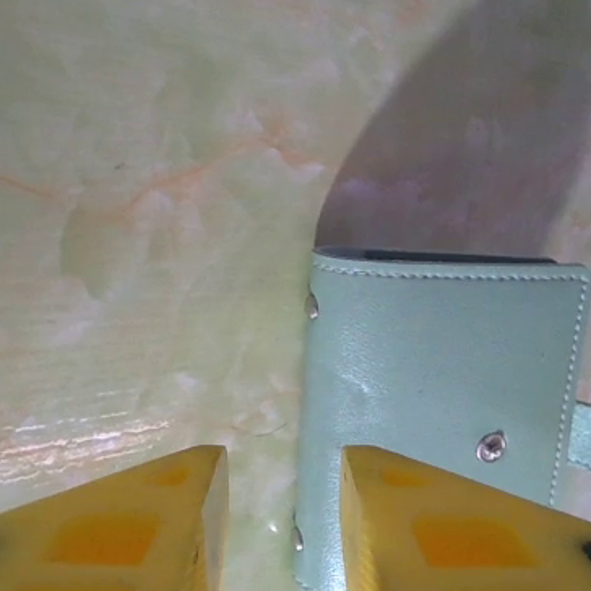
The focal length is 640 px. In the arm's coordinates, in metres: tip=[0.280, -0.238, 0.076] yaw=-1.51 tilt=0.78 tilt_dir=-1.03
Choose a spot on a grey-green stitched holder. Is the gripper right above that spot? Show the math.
Grey-green stitched holder: at (444, 356)
Where the gripper would land: (100, 331)
Error right in the picture ~ 0.081 m
Error up in the picture ~ -0.014 m
Picture right, in the arm's axes = (cos(yaw), sin(yaw)) = (cos(-1.51), sin(-1.51)) = (0.061, -0.998)
Picture up, in the arm's axes = (-sin(yaw), cos(yaw)) = (0.998, 0.061)
Move = error right * picture right + error up * picture up = 0.081 * (0.061, -0.998) + (-0.014) * (0.998, 0.061) = (-0.009, -0.082) m
Goal = tip + move = (0.280, -0.238) + (-0.009, -0.082) = (0.271, -0.320) m
Distance to move = sqrt((-0.009)**2 + (-0.082)**2) = 0.082 m
Lined up (within 0.02 m)? 0.082 >= 0.02, so no
